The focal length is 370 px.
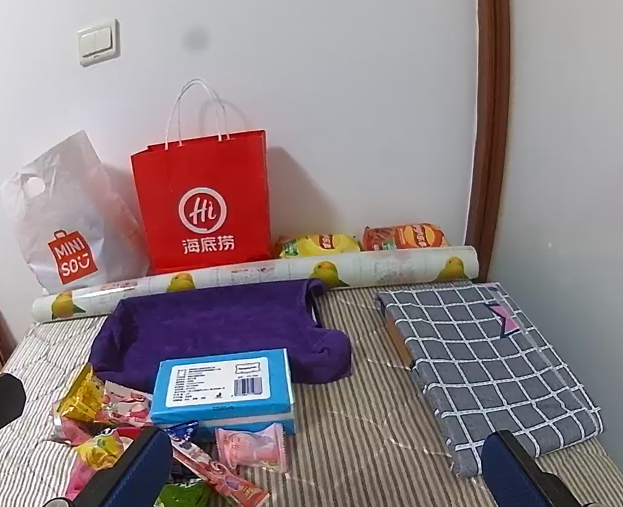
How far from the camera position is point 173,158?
57.4 centimetres

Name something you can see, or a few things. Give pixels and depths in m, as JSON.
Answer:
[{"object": "long pink stick packet", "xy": [224, 476], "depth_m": 0.292}]

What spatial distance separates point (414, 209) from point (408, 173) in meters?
0.085

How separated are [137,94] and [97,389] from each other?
0.556 metres

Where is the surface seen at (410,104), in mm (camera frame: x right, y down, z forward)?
(198, -318, 715)

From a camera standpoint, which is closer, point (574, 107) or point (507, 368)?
point (507, 368)

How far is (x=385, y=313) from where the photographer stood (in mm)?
569

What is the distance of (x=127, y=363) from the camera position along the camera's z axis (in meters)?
0.482

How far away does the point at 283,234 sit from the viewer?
0.792 metres

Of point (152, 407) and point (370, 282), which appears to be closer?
point (152, 407)

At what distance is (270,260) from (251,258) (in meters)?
0.047

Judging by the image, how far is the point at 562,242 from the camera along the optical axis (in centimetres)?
55.9

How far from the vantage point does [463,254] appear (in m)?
0.666

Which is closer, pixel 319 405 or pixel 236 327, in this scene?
pixel 319 405

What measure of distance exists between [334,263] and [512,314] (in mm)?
311

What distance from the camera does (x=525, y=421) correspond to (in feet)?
1.118

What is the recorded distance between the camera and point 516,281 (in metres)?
0.708

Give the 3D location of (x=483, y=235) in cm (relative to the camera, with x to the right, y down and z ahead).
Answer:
(39.7, -5.5, 80.0)
